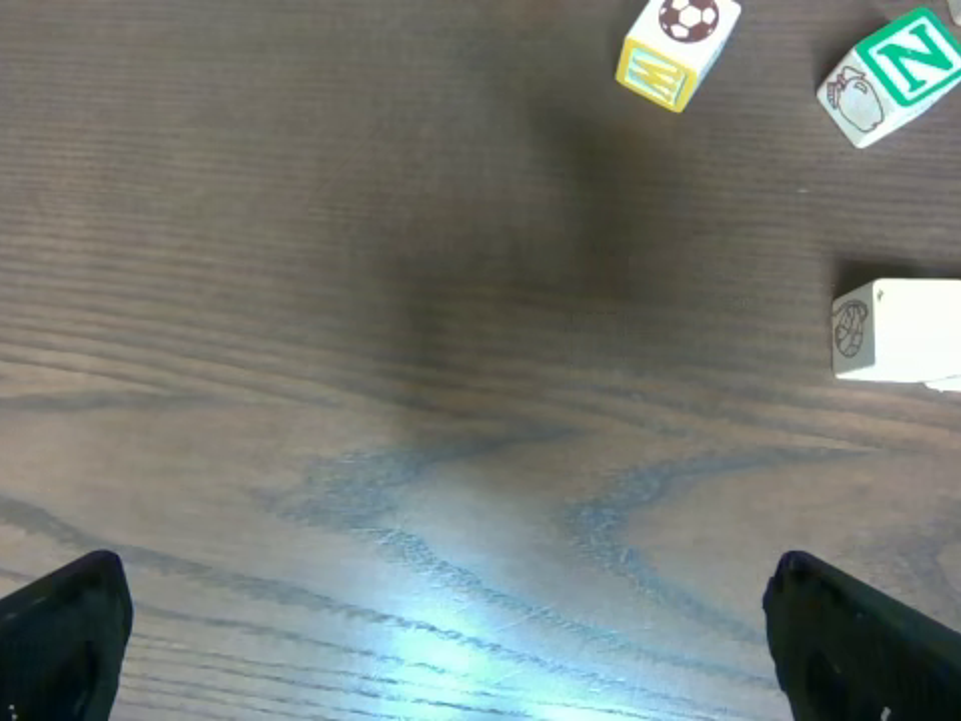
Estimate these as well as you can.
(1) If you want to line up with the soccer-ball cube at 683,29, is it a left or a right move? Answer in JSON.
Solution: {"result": "right"}
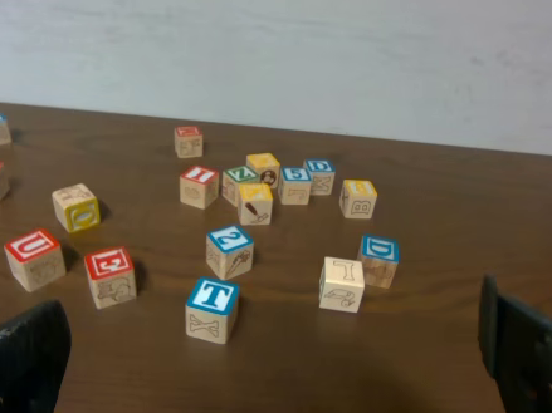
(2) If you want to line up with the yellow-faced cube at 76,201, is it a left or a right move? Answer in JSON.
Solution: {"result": "left"}
